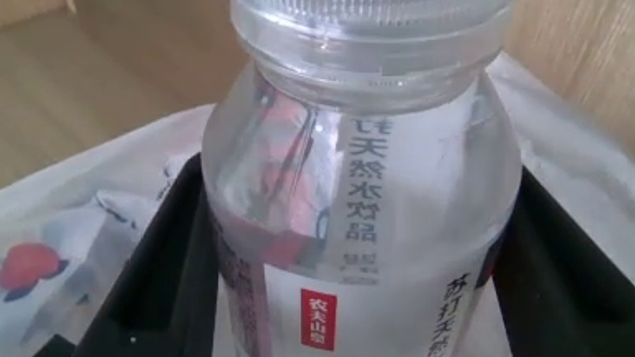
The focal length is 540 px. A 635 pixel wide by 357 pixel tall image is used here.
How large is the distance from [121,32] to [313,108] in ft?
1.379

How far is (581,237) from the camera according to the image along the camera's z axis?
0.093m

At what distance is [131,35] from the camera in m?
0.442

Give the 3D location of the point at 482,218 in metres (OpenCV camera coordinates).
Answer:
(0.025, 0.006, 0.085)

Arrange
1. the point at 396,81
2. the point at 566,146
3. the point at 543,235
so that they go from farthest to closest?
the point at 566,146
the point at 543,235
the point at 396,81

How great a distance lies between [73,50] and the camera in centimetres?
42.7

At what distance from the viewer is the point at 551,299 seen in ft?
0.273

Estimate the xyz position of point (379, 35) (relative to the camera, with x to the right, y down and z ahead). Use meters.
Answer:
(0.007, -0.017, 0.066)

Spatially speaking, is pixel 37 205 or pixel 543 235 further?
pixel 37 205

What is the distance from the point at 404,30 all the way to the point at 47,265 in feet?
0.678

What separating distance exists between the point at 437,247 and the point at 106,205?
0.165m

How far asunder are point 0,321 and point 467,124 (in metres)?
0.220

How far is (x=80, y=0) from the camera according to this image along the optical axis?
465 mm

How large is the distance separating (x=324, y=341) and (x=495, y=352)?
16.1 centimetres

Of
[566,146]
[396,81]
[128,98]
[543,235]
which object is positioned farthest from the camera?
[128,98]

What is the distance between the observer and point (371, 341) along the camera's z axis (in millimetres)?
93

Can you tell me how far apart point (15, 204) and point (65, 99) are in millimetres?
215

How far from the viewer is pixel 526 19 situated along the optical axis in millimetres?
317

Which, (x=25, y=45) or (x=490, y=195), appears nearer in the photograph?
(x=490, y=195)

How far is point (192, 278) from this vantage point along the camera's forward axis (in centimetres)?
8.7

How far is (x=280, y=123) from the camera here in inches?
3.09

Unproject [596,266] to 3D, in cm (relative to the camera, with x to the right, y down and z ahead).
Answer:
(4.4, 1.4, 8.6)

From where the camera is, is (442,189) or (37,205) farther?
(37,205)
